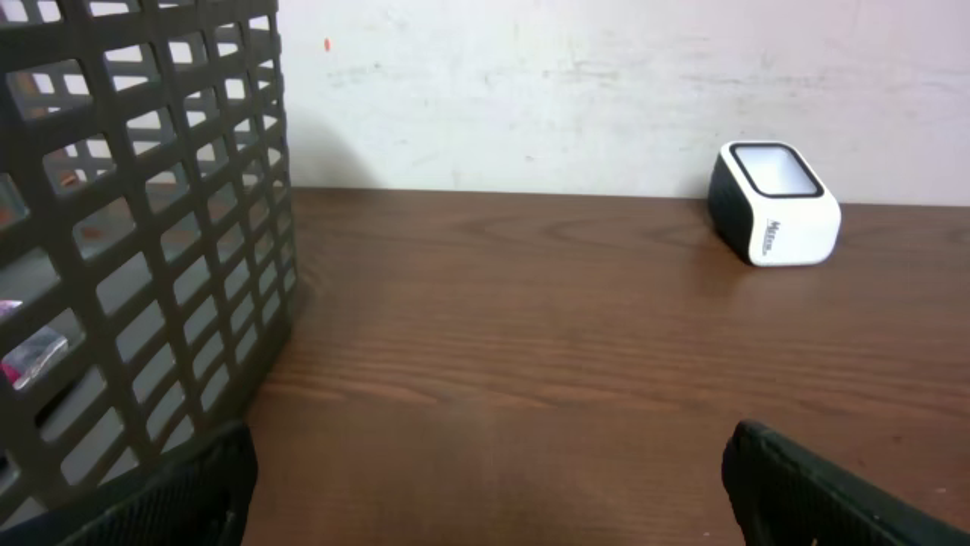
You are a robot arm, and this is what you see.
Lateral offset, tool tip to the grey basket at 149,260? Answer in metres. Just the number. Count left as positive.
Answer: 0.131
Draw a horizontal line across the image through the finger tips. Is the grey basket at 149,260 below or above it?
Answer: above
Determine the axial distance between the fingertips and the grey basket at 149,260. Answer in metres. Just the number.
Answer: 0.101
